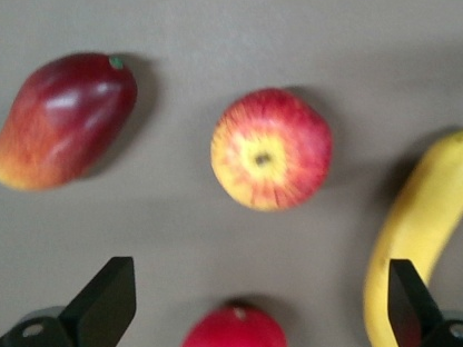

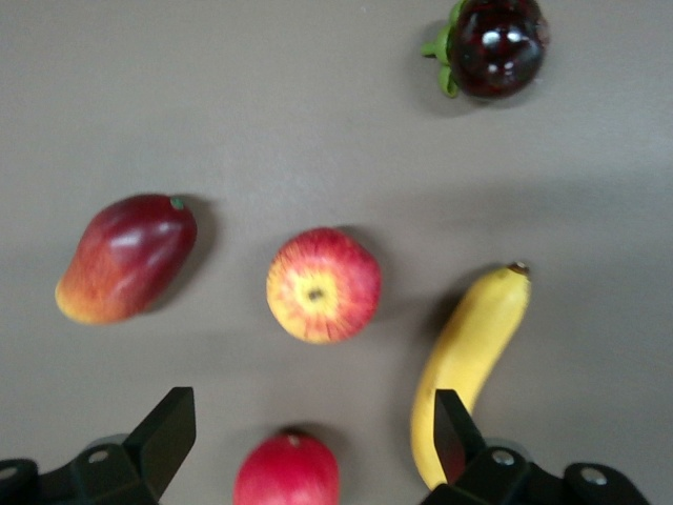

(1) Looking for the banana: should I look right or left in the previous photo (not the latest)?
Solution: Right.
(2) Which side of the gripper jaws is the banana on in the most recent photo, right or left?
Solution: Right.
